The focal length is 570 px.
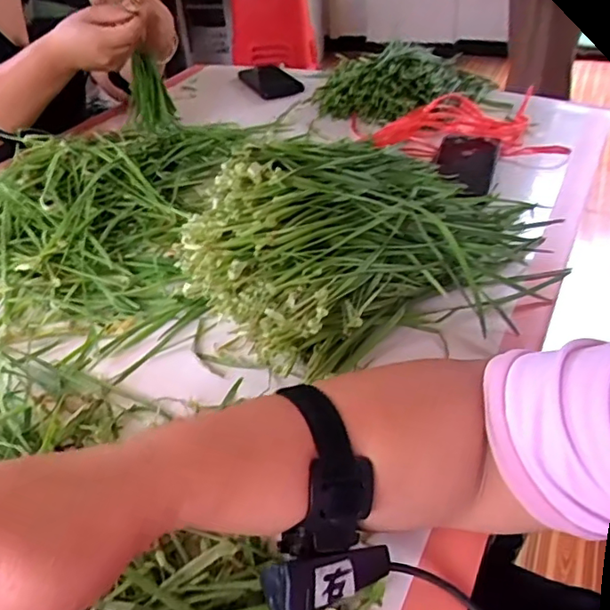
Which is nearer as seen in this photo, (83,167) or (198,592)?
(198,592)

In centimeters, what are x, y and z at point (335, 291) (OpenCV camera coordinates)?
(2.5, -1.1, 46.8)

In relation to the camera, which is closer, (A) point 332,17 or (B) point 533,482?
(B) point 533,482

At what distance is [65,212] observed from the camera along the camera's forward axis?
642 mm

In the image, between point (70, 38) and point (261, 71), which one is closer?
point (70, 38)

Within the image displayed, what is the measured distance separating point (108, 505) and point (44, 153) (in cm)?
62.7

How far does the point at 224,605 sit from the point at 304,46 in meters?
2.486

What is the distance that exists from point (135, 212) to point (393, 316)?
34.9 centimetres

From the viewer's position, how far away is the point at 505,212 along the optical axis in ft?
2.204

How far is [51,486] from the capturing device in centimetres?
22.3

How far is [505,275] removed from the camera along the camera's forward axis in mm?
582

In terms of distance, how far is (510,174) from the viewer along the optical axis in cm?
75.7

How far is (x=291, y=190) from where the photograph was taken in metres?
0.478

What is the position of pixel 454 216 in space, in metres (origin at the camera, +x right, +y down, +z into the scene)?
(0.156, -0.092, 0.592)

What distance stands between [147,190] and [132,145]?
0.065 m

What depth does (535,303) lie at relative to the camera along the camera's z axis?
1.799 feet

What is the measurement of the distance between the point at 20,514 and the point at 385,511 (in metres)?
0.188

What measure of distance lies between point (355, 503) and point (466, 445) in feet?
0.250

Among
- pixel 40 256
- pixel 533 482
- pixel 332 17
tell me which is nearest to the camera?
pixel 533 482

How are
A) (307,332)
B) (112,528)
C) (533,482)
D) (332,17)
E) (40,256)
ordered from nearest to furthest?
(112,528) → (533,482) → (307,332) → (40,256) → (332,17)

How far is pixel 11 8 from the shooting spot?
0.956 meters

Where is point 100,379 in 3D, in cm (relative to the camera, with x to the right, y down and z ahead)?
(-17.5, 6.4, 48.9)

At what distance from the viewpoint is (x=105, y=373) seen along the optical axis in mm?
493
